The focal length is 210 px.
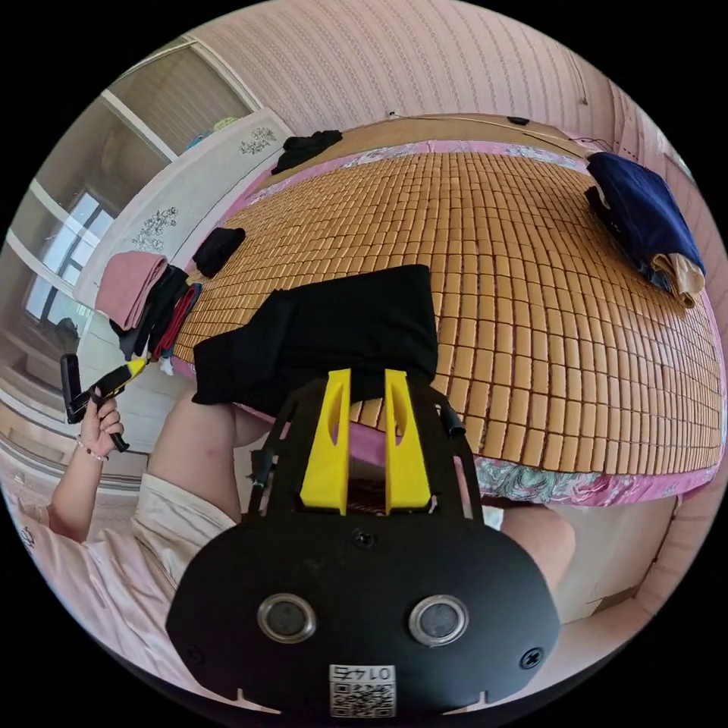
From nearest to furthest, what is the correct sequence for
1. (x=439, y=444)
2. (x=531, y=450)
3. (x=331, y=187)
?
1. (x=439, y=444)
2. (x=531, y=450)
3. (x=331, y=187)

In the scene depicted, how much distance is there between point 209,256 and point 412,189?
0.618 m

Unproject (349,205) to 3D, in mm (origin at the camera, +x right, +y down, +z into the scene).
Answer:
(-37, -367, 392)

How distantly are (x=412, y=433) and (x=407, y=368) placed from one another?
0.152 metres

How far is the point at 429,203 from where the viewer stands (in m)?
0.318

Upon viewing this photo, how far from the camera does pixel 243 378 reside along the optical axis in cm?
29.2

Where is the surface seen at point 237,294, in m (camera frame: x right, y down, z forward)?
(-0.290, -0.170, 0.409)

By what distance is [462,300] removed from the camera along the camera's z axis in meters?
0.233

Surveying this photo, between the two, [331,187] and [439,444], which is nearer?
[439,444]

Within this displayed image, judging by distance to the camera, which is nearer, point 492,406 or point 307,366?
point 492,406

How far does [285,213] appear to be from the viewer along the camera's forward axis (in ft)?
1.604

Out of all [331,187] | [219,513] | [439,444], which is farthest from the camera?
[331,187]

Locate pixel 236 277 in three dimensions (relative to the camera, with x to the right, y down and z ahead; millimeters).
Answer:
(-321, -228, 440)

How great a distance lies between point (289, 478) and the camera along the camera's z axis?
6.2 centimetres

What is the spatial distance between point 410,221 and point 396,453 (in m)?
0.383

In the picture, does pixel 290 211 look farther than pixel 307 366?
Yes

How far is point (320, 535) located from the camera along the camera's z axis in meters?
0.044

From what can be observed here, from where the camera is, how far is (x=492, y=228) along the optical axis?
0.835 feet

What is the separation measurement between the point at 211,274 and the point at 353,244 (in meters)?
0.494

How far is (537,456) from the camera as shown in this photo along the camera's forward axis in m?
0.158

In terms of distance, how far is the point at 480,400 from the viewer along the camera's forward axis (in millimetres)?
193

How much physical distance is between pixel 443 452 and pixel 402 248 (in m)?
0.314

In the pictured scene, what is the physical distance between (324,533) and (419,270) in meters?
0.281
